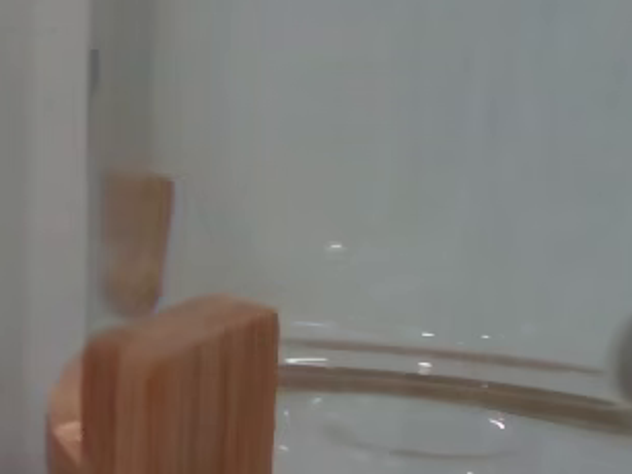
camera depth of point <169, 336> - 7.1 inches
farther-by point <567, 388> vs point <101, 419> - 1.9 inches
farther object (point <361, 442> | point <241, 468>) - Point <361, 442>
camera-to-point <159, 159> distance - 8.5 inches
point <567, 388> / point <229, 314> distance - 2.7 inches
